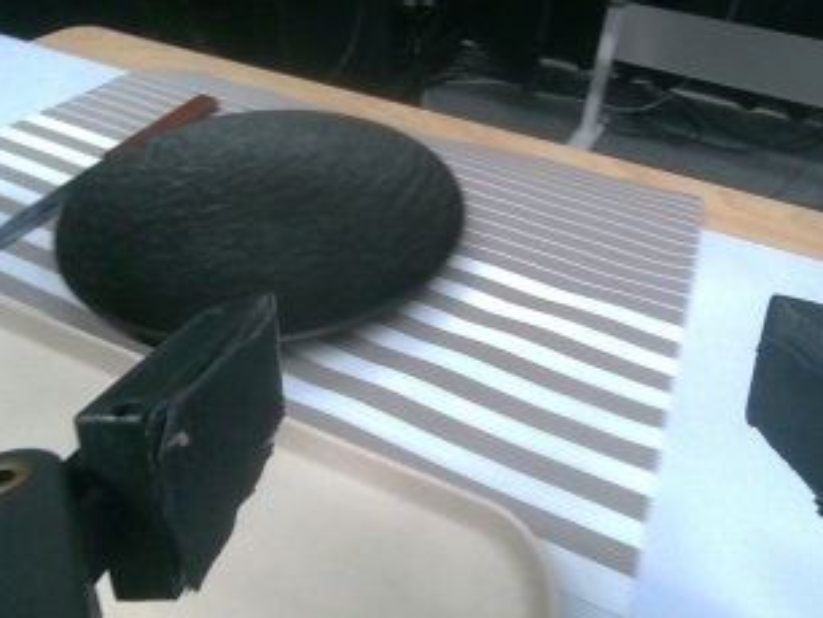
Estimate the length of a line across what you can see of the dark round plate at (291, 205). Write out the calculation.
Real size ≈ 20.2 cm
Opposite edges: (57, 230), (460, 222)
Apparent size = √((460 − 57)² + (230 − 222)²) = 403 px
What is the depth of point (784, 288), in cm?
32.7
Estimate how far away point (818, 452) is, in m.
0.076
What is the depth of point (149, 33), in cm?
132.5
